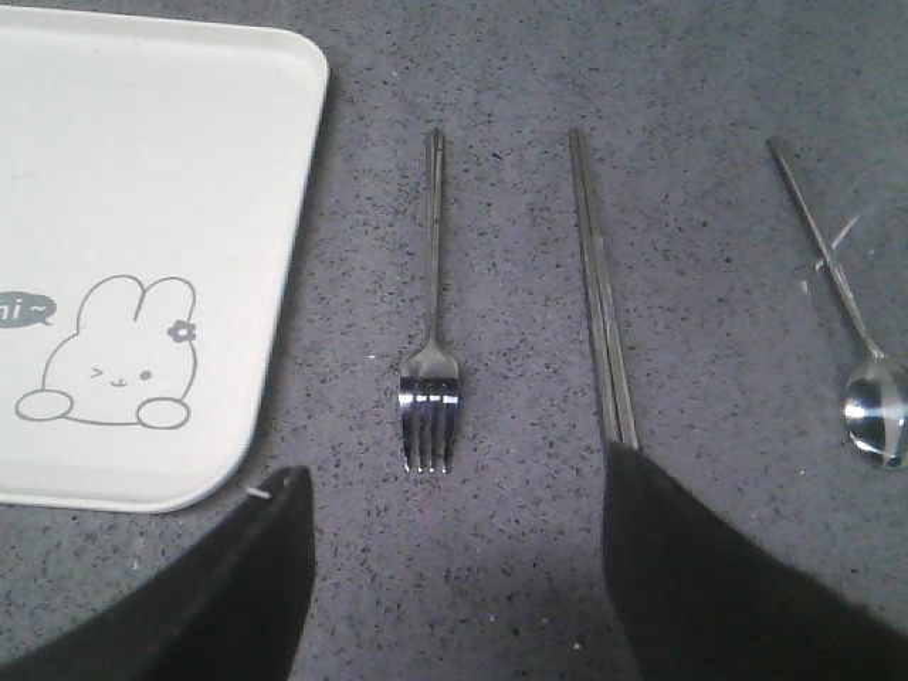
[request] How far across, left or right, is the metal utensil handle at <776, 145> from the jaws?
A) right: 16.9 centimeters
B) left: 16.9 centimeters
[reply] A) right: 16.9 centimeters
[request] How far does the arm still need to advance before the fingertips are even with the spoon?
A) 16.5 centimeters
B) 9.1 centimeters
[reply] A) 16.5 centimeters
[request] lateral delta fingertips to the metal fork at <430, 376>
Answer in cm.
[reply] Left: 1.2 centimeters.
[request] Side of the spoon with respect to the end effector: left or right?
A) right
B) left
[reply] A) right
[request] how far forward must the claw go to be level with the metal fork at <430, 376>
A) 31.5 centimeters
B) 17.0 centimeters
[reply] B) 17.0 centimeters
